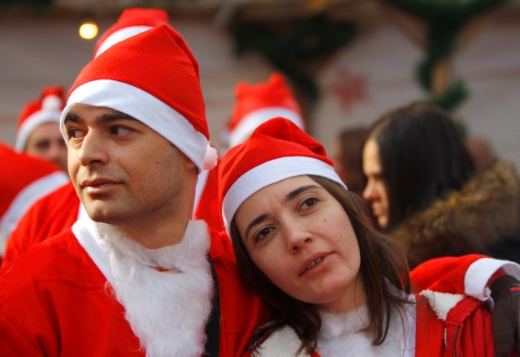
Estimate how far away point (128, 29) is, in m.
3.248
